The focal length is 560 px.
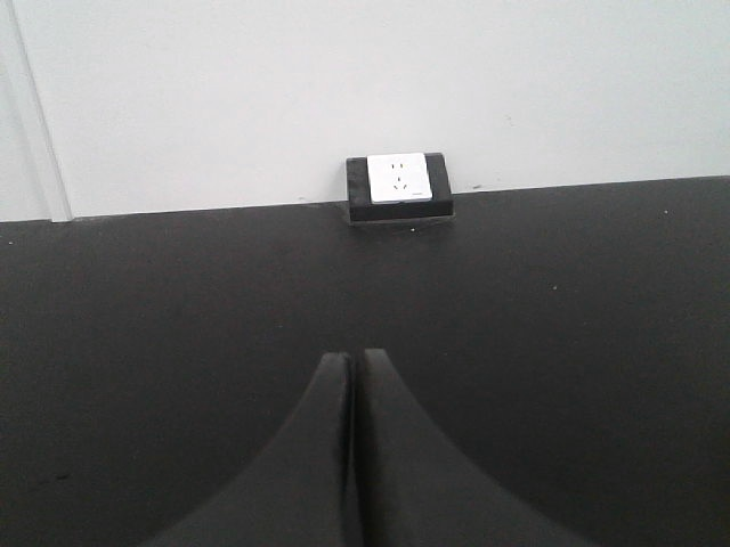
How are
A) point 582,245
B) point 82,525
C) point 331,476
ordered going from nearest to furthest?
point 331,476, point 82,525, point 582,245

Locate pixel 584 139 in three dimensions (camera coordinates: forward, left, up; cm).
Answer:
(86.2, -35.7, 16.5)

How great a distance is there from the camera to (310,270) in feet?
2.22

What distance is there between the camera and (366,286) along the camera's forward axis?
63.5 cm

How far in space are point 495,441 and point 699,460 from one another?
136 millimetres

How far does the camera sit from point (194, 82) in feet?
2.63

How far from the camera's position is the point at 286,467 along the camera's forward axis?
0.245 feet

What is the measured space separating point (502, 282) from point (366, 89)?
1.172 ft

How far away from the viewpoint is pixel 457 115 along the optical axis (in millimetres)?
838

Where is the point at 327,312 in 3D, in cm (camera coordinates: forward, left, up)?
(59.1, 2.4, -6.9)

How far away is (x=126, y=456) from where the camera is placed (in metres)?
0.42

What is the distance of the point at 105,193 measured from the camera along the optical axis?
867mm

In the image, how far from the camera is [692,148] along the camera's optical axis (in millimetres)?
877

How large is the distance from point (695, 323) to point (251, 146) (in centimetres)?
60.8

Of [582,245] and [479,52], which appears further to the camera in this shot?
[479,52]

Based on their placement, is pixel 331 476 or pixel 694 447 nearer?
pixel 331 476

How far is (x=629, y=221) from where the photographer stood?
758 mm

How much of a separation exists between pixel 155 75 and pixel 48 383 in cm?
46.2

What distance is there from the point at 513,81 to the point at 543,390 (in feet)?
1.68

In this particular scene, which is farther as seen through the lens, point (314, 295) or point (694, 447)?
point (314, 295)

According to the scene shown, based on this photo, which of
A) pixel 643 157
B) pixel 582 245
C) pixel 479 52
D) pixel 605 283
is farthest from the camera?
pixel 643 157

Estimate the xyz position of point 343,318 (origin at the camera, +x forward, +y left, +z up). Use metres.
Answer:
(0.578, 0.007, -0.073)

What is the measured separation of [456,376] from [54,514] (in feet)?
1.04
